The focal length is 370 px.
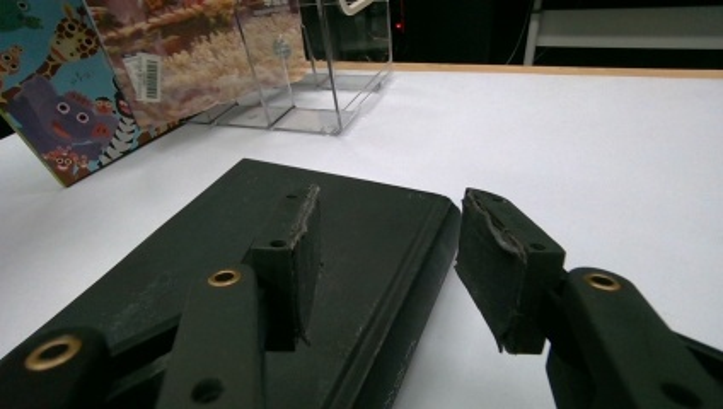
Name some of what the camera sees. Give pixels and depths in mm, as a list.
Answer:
- black book (212, 230): 198 mm

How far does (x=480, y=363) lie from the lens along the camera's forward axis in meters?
0.16

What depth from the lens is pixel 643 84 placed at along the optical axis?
1.131ft

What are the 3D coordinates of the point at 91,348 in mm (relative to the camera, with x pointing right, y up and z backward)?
(-41, -22, -55)

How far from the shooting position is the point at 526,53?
166.7cm

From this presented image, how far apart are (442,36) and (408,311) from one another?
178.6 centimetres

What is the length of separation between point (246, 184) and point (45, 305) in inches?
5.55

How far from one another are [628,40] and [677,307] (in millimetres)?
1777

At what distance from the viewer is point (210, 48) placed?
1.116ft

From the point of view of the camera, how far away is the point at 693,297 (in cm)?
17.2

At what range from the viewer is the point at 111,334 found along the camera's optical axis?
0.15 meters

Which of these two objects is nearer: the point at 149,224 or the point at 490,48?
the point at 149,224

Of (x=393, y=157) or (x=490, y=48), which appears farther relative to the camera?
(x=490, y=48)

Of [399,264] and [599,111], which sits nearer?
[399,264]

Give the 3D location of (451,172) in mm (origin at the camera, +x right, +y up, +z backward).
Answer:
(67, 23, -274)

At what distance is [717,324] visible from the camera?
6.35 inches

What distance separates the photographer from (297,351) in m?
0.14

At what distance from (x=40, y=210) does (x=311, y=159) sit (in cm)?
23.3
